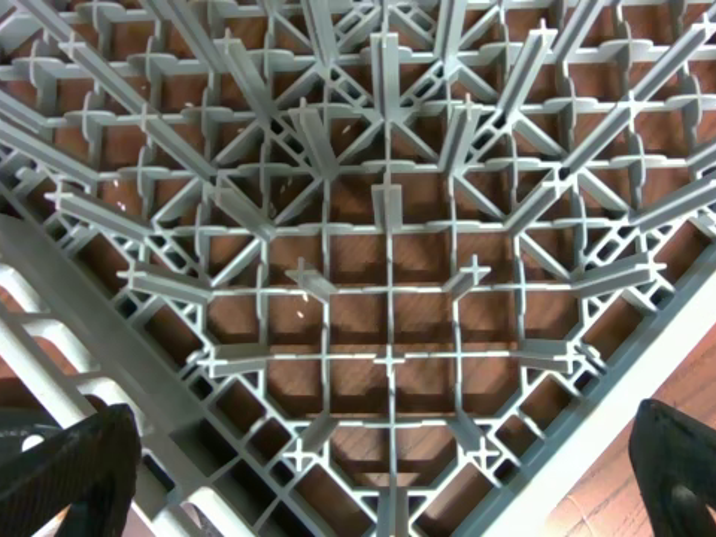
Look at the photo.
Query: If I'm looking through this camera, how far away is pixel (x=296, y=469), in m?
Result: 0.272m
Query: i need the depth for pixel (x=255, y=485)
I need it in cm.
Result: 27.1cm
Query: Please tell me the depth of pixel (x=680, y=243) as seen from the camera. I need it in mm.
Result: 287mm
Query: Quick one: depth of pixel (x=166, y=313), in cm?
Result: 30.4cm
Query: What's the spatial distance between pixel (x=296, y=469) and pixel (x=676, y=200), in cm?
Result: 24.5cm
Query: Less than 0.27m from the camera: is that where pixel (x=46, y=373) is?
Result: yep
